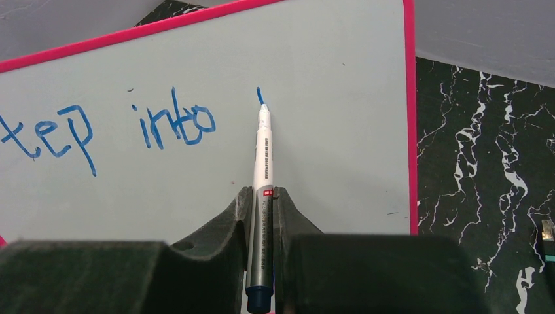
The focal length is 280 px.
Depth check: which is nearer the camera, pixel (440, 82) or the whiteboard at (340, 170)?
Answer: whiteboard at (340, 170)
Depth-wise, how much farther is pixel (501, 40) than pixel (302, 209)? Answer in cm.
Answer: 17.7
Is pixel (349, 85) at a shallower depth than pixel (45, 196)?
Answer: Yes
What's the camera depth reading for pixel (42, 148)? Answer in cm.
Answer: 20.1
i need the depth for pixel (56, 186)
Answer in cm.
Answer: 21.3
